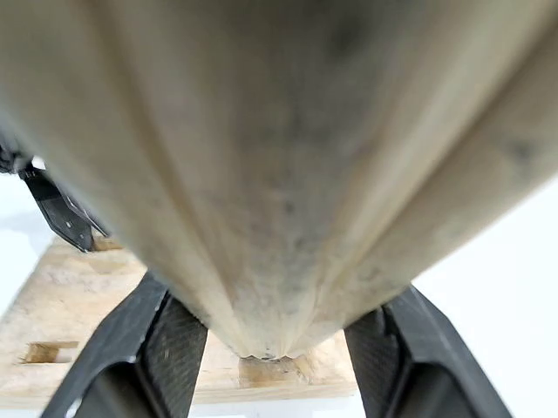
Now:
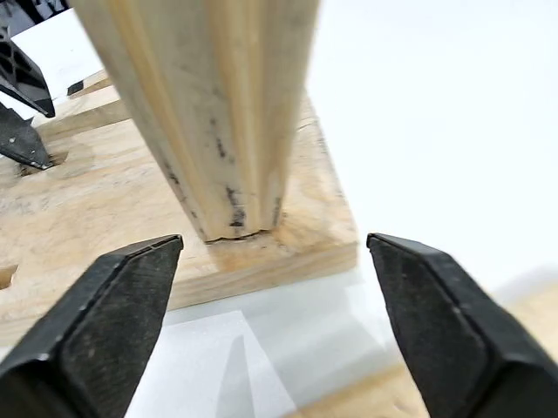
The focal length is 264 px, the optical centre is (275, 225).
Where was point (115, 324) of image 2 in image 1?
on the gripper
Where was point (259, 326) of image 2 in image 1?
out of view
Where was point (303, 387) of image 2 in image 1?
out of view
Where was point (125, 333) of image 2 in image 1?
on the gripper
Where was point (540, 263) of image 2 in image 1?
out of view
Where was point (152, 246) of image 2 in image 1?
on the gripper
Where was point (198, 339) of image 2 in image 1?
out of view
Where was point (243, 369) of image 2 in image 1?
out of view
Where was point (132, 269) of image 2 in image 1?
on the gripper
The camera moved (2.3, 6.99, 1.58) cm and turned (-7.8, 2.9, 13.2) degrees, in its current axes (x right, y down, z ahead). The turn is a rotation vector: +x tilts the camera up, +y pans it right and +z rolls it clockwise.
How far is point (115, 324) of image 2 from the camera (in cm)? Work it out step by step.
Match in image 1: it moves with the camera, so can't triangulate
Depth ≈ 6.1 cm
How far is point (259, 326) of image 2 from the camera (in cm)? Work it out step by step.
Match in image 1: out of view, so can't triangulate
Depth ≈ 12.0 cm
